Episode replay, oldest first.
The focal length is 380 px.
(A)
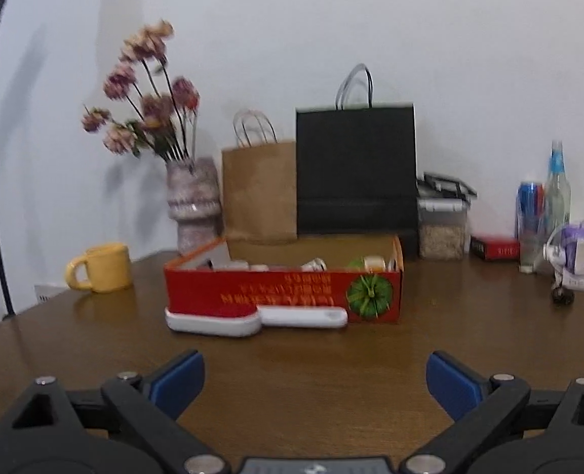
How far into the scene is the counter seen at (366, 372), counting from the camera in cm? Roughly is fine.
35 cm.
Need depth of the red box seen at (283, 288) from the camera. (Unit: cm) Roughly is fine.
48 cm.
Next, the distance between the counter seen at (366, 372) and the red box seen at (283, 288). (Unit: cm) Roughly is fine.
17 cm.
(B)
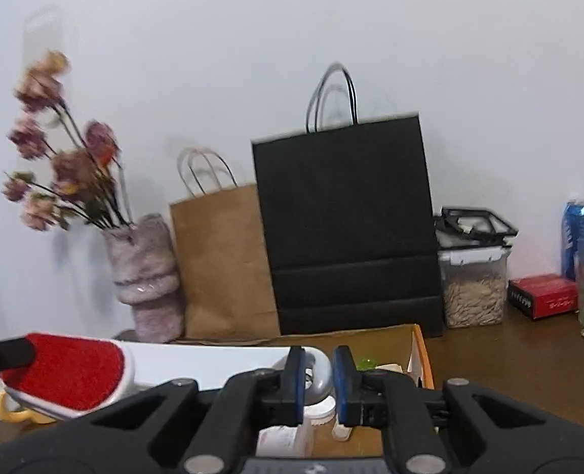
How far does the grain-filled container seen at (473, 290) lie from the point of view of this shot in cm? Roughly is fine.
51 cm.
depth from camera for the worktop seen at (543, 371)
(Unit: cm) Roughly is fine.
36 cm.
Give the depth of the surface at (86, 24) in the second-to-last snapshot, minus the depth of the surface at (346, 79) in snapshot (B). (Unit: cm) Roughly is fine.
49 cm.
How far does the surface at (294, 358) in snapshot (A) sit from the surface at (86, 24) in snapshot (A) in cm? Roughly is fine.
132 cm.
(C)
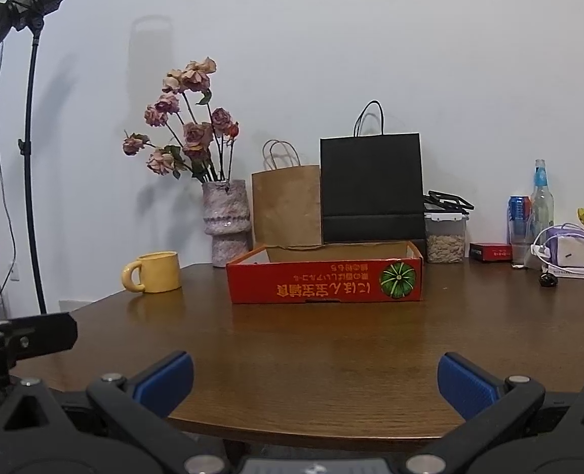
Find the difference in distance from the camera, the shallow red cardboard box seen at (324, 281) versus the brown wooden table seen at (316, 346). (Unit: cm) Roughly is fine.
18 cm.
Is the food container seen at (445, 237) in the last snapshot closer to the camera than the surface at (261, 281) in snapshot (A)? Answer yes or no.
No.
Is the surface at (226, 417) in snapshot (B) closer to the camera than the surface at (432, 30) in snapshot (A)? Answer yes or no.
Yes.
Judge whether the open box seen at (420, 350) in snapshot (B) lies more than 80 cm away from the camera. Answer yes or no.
No.
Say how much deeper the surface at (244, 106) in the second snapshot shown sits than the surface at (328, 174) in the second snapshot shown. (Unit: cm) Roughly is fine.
12 cm.
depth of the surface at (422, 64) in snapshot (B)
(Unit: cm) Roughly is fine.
55 cm.
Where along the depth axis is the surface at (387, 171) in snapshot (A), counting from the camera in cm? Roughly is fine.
74 cm.
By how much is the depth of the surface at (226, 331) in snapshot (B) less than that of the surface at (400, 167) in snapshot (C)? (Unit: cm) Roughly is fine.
23 cm.
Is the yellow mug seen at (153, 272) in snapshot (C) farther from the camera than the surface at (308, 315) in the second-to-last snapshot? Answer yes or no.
Yes.
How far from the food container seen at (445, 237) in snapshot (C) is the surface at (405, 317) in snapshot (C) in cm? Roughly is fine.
45 cm.
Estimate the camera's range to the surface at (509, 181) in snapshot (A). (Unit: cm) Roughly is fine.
76 cm.
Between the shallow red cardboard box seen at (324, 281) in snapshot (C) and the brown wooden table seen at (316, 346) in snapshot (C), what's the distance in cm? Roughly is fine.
19 cm.
